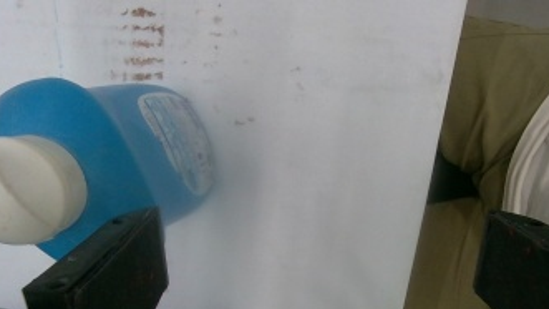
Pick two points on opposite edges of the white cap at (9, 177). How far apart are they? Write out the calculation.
Physical size ≈ 3.0 cm
Edges: (9, 137), (9, 243)
Size in the image = 243 − 137 = 106 px
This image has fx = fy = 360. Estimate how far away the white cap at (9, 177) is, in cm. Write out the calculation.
Distance from the camera = focal length × physical size ÷ size in the image = 360 × 3.0 ÷ 106 = 10.2 cm
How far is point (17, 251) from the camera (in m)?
0.301
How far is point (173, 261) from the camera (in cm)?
30.8
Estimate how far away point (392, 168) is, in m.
0.294
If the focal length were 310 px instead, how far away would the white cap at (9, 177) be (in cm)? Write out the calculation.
Distance from the camera = focal length × physical size ÷ size in the image = 310 × 3.0 ÷ 106 = 8.8 cm
